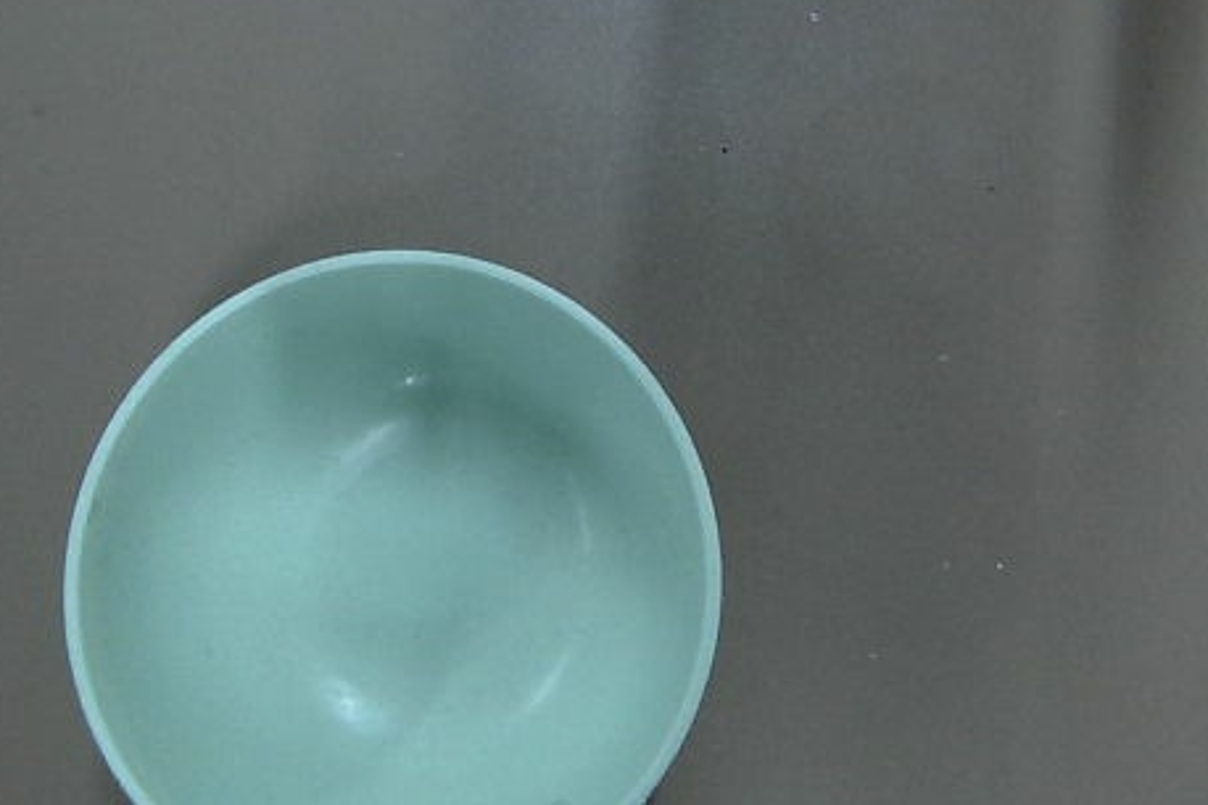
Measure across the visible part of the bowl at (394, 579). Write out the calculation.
Real span ≈ 13.4 cm
Edge pixels: (67, 588), (718, 588)
Apparent span = 718 − 67 = 651 px
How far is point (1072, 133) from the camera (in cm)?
32.0
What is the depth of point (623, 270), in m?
0.317
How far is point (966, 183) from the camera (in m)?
0.319
